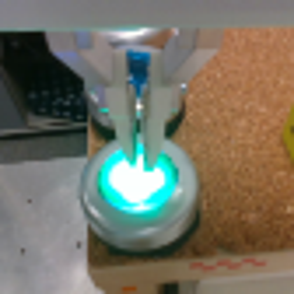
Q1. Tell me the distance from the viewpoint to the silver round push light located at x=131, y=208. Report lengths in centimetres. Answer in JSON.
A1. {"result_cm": 19}

